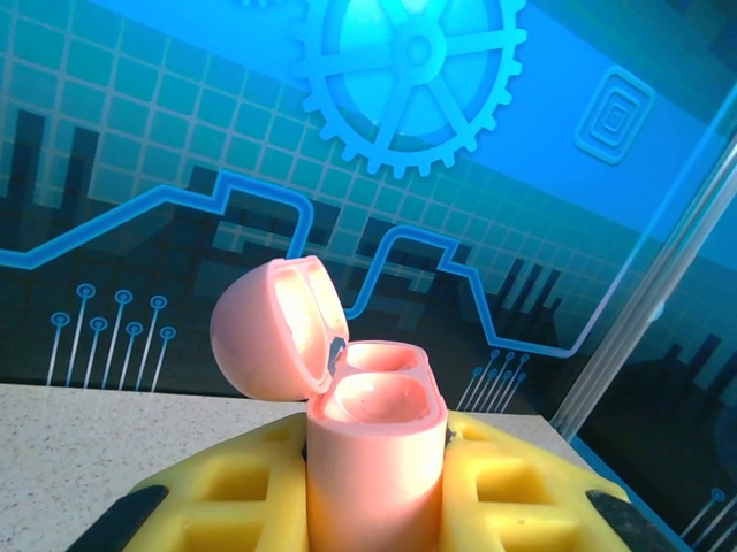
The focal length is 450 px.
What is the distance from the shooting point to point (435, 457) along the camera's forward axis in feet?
0.213

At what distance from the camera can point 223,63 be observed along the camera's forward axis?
440 millimetres

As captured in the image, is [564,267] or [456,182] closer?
[456,182]

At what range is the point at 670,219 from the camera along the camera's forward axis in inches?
30.76

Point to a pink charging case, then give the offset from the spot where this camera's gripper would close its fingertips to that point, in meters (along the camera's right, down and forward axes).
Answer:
(373, 472), offset (-0.001, -0.007, -0.032)

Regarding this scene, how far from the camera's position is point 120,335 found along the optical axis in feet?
1.699

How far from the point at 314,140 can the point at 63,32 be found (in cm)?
24.4

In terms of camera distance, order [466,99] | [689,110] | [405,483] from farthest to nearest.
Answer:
1. [689,110]
2. [466,99]
3. [405,483]

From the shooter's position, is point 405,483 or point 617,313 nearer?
point 405,483

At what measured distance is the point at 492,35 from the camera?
20.69 inches

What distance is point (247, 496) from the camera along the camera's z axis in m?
0.068

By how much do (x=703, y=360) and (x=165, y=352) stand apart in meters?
0.833

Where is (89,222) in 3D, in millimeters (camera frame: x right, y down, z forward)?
(-287, -54, 456)

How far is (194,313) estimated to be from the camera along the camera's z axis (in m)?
0.540

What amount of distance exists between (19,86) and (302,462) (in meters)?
0.477

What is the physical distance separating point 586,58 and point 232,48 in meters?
0.450

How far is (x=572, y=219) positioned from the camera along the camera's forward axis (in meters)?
0.701

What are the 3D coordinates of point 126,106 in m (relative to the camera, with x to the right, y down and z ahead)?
(-0.232, -0.162, 0.425)
